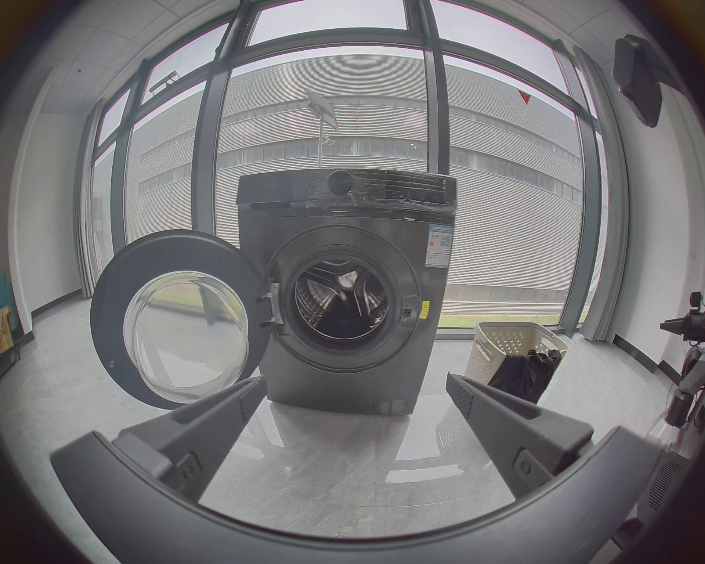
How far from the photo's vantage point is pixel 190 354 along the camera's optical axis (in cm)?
34.9

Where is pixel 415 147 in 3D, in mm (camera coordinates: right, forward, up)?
(367, 928, 775)

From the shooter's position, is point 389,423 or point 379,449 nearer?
point 379,449

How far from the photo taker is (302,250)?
492 millimetres

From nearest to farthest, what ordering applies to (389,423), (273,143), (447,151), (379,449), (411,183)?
(411,183) → (379,449) → (389,423) → (447,151) → (273,143)

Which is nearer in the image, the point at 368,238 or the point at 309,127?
the point at 368,238

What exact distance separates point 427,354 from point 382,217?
1.407 ft

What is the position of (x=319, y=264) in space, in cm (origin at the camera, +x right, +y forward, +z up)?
(-9.0, 52.5, 4.6)

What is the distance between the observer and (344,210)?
445 millimetres

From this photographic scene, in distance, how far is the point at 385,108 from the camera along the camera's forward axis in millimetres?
872

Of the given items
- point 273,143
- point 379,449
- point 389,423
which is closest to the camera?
point 379,449

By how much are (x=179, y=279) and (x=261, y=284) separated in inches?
7.93

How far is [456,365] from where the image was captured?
3.041ft

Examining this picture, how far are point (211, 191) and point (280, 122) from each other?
0.651 m

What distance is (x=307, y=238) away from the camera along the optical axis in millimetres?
478

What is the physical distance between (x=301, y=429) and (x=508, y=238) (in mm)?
1539

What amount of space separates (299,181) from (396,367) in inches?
23.85

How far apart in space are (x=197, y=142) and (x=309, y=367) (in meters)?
1.484

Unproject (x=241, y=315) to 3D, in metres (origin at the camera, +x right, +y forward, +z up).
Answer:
(-0.270, 0.426, -0.083)

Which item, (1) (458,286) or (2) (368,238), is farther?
(1) (458,286)

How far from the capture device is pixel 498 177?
917mm

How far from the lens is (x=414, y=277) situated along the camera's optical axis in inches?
19.16

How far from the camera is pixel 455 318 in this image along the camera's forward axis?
1.218 metres
